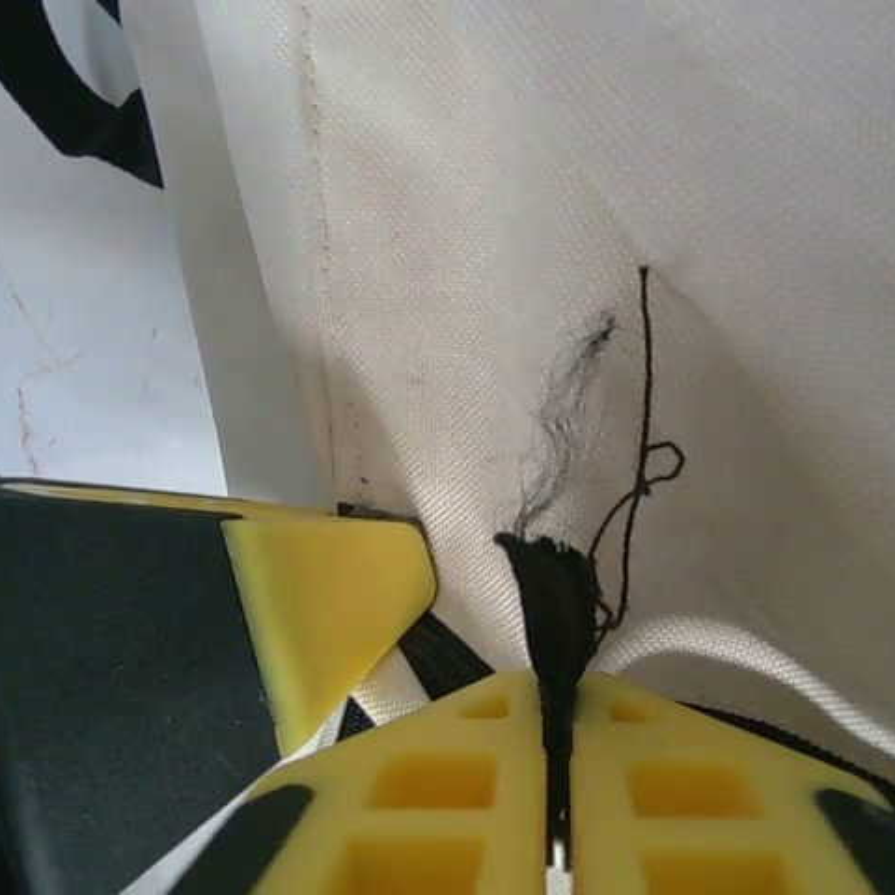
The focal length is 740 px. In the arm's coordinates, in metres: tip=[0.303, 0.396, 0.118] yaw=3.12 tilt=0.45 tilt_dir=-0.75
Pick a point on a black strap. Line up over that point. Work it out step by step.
Black strap: at (73, 116)
Spot straight below the gripper: (693, 518)
Gap right in the image ~ -0.187 m
Gap up in the image ~ 0.109 m
Image right, in the arm's axes = (cos(yaw), sin(yaw)) = (cos(3.12), sin(3.12)) = (-1.000, 0.022)
Image up, in the arm's axes = (-sin(yaw), cos(yaw)) = (-0.022, -1.000)
Move = gap right * image right + gap up * image up = -0.187 * (-1.000, 0.022) + 0.109 * (-0.022, -1.000) = (0.185, -0.113) m
Goal = tip + move = (0.303, 0.396) + (0.185, -0.113) = (0.488, 0.283) m
Distance to move = sqrt(0.185**2 + (-0.113)**2) = 0.217 m
Already lined up (within 0.02 m)? 0.217 >= 0.02, so no
